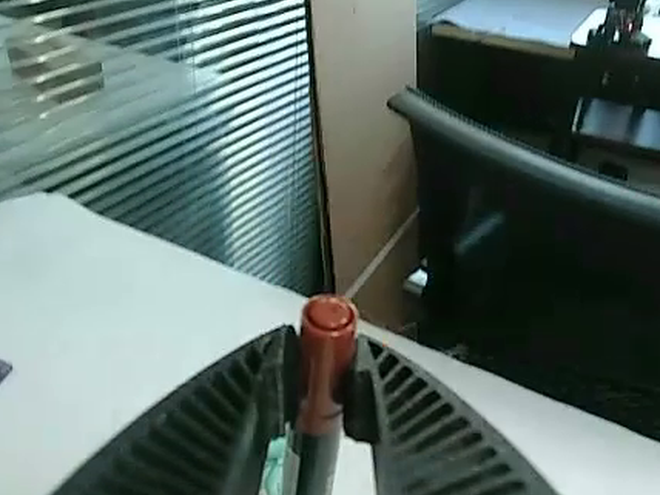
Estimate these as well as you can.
What's the distance to pixel (551,287) from the camera position?
a. 39 cm
b. 21 cm
c. 72 cm
c
From pixel (577,102), how far is pixel (327,63)?
a. 90 cm
b. 50 cm
c. 27 cm
d. 15 cm
b
how about pixel (327,63), is it farther than 48 cm from the camera
a. Yes
b. No
a
